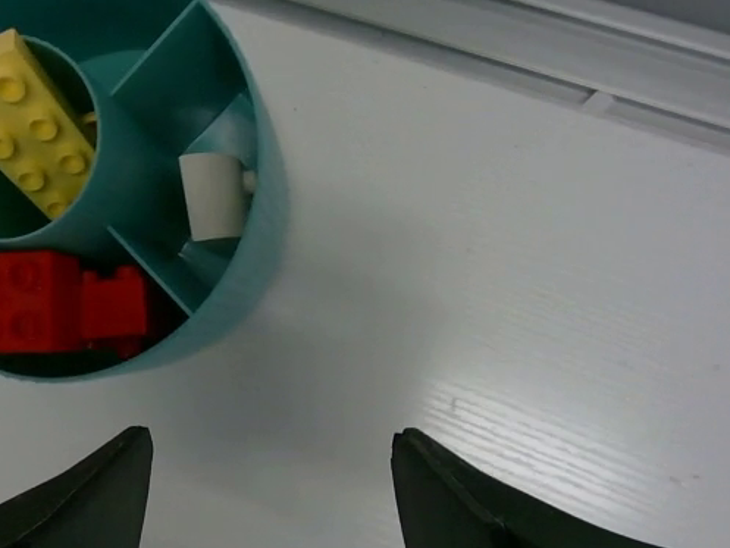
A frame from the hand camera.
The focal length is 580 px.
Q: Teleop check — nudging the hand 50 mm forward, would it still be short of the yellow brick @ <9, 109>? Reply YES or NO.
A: YES
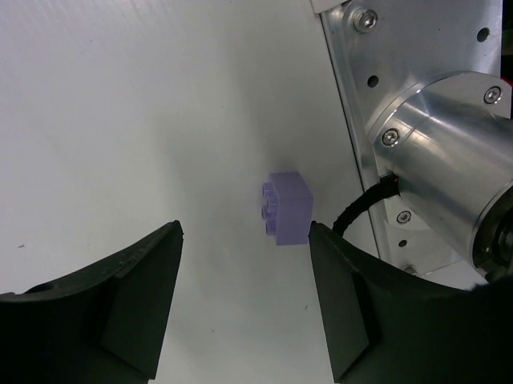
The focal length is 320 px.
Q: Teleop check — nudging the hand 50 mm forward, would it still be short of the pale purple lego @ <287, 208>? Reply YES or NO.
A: NO
